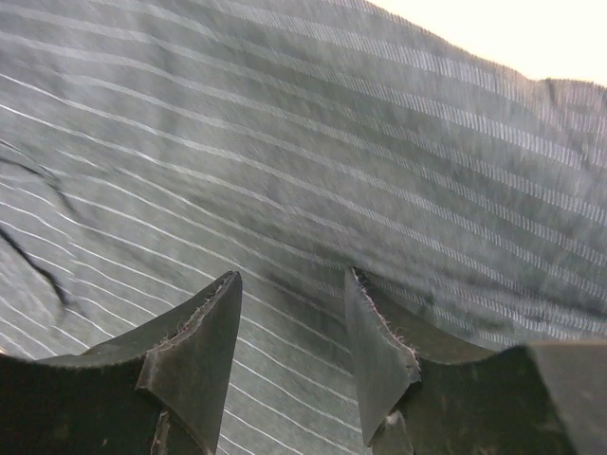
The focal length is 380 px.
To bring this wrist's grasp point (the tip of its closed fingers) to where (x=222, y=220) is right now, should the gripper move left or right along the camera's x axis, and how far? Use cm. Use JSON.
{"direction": "left", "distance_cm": 3.1}

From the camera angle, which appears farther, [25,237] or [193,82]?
[25,237]

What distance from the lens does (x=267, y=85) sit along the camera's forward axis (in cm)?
14.2

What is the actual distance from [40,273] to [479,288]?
0.226 m

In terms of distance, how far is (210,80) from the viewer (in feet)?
0.495

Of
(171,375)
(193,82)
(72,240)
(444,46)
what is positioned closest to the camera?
(171,375)

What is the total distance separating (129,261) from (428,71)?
0.523 feet

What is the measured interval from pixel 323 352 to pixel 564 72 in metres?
0.134

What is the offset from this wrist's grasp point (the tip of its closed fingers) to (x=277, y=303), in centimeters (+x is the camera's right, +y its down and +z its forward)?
(-0.7, 1.3, 1.3)

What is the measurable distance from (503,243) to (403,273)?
36 millimetres

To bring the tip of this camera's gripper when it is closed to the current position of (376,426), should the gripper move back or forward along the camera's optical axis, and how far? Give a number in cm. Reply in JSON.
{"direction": "back", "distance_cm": 6.2}

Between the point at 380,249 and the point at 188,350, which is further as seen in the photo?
the point at 380,249

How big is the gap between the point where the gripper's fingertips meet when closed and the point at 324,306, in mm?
19

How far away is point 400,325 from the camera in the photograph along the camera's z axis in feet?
0.290

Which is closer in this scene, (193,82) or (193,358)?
(193,358)

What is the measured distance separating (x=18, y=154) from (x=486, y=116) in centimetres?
22.4

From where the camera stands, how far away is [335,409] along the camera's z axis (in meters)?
0.165

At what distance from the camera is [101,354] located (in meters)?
0.069

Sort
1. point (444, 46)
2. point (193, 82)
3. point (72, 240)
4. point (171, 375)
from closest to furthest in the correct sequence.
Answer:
point (171, 375)
point (444, 46)
point (193, 82)
point (72, 240)

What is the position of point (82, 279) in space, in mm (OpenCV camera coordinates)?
(-120, 26, 200)

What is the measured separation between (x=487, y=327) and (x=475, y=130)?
0.238 ft

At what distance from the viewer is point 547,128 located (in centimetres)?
12.0

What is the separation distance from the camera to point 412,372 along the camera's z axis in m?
0.057

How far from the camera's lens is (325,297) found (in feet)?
0.506

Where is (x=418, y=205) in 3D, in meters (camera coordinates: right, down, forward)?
(0.041, -0.009, 0.137)

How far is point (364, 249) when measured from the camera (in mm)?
146

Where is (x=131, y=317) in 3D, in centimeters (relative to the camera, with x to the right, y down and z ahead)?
(-9.1, 4.5, 19.5)
